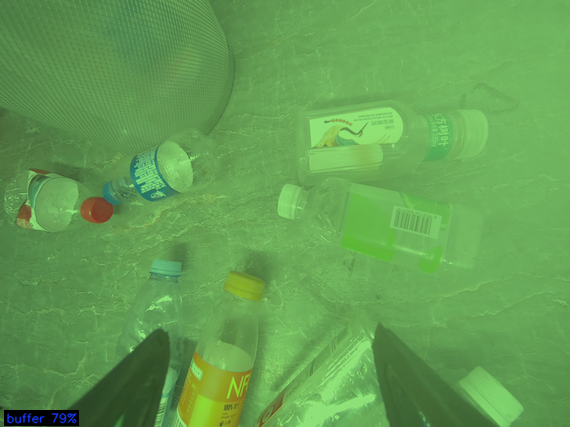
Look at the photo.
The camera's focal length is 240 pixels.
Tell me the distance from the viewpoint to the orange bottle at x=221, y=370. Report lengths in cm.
20.8 centimeters
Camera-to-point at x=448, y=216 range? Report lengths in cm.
19.0 centimeters
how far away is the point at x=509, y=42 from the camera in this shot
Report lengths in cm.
25.1 centimeters
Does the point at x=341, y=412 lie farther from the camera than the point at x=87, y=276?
nope
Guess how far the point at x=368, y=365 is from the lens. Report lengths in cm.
18.1 centimeters
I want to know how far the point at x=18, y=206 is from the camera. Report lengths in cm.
32.1 centimeters
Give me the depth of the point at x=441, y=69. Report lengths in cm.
26.1 centimeters
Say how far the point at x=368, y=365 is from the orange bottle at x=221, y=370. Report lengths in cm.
12.0 centimeters
